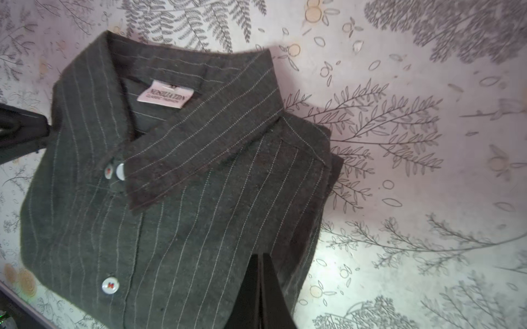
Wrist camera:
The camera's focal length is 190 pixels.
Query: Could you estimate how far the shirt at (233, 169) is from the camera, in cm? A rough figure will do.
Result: 12 centimeters
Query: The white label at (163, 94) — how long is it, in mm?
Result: 35 millimeters
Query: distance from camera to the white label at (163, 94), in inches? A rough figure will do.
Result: 5 inches
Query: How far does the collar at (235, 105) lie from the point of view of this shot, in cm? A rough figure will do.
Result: 12 centimeters
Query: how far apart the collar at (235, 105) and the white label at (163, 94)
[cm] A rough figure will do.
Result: 6 centimeters
